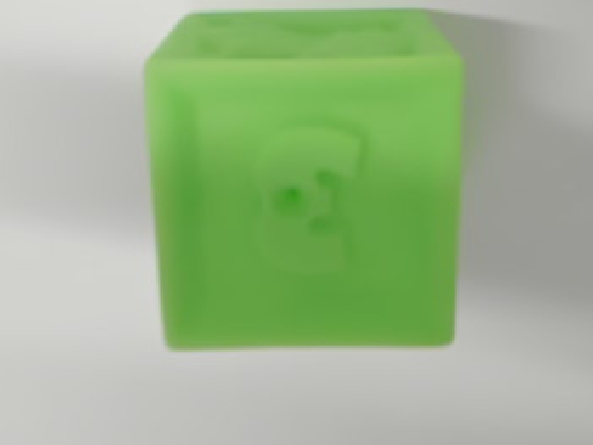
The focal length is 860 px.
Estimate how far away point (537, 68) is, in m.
0.195
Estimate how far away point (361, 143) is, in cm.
14.6
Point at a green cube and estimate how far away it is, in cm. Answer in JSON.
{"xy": [306, 126], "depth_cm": 14.5}
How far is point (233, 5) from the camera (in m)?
0.192
